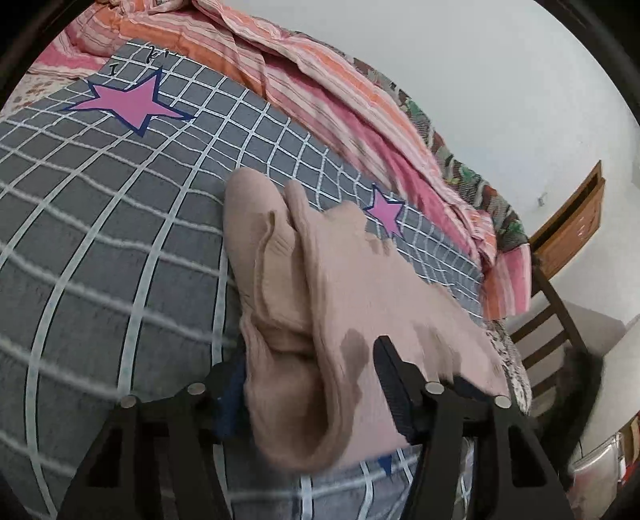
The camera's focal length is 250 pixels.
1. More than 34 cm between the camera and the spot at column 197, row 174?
No.
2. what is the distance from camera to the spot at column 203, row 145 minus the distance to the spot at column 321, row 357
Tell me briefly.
12.8 cm more distance.
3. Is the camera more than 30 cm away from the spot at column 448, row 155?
Yes.
